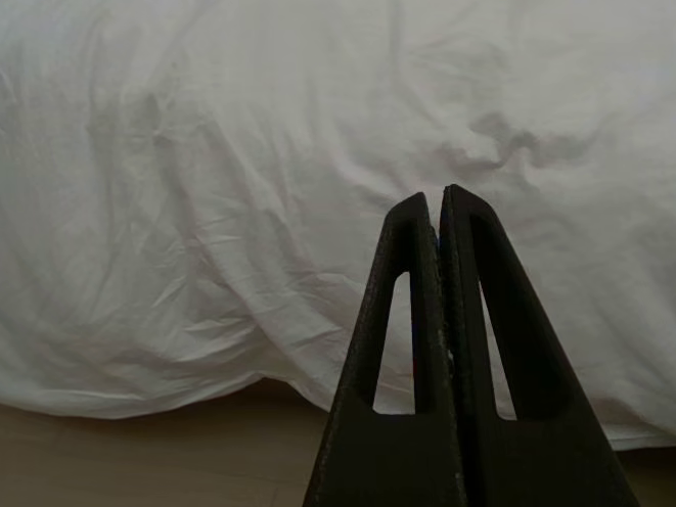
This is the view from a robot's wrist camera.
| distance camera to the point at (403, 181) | 55.7 centimeters |
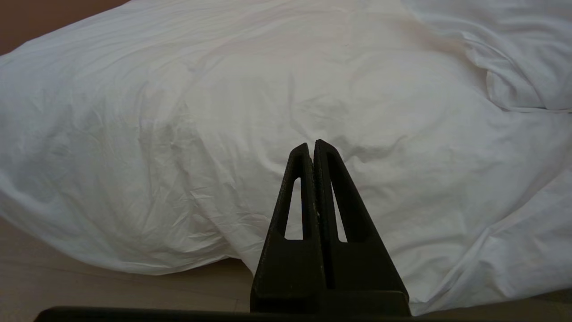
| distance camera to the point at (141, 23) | 75.2 centimeters |
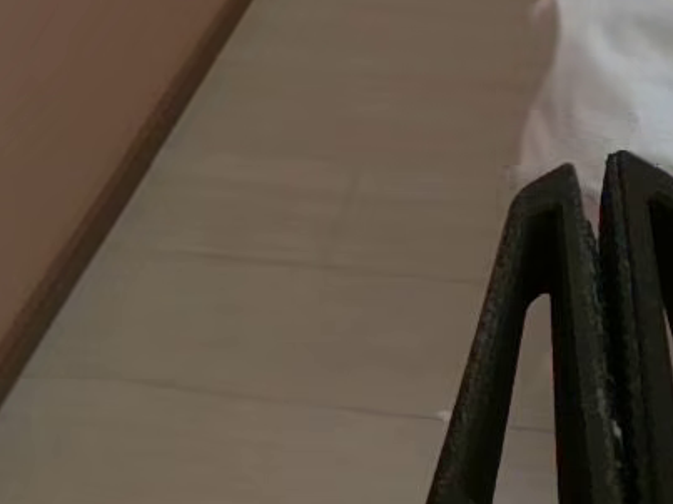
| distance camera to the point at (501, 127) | 140.2 centimeters |
